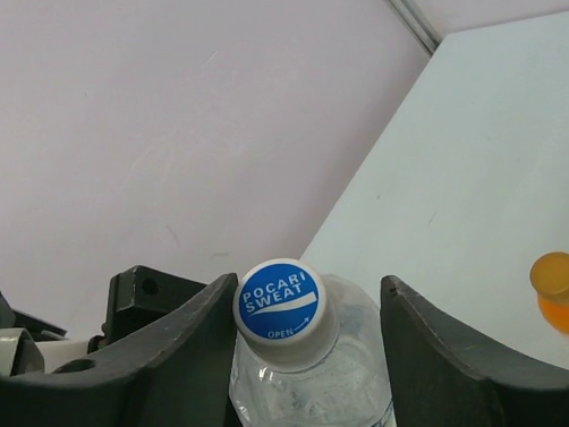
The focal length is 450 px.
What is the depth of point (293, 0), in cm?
78.5
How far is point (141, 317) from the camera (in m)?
0.20
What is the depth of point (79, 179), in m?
0.69
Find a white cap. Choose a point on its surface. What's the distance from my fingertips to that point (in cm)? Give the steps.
Where the fingertips would meet: at (308, 285), depth ~ 14.9 cm
White cap: at (282, 310), depth ~ 13.8 cm
Forward = object depth - fingertip depth = 13.8 - 14.9 = -1.1 cm
Right of the fingertips ~ -0.8 cm
Down from the fingertips ~ 0.7 cm
Distance = sqrt(forward**2 + right**2 + down**2) = sqrt((-1.1)**2 + (-0.8)**2 + 0.7**2) = 1.5 cm
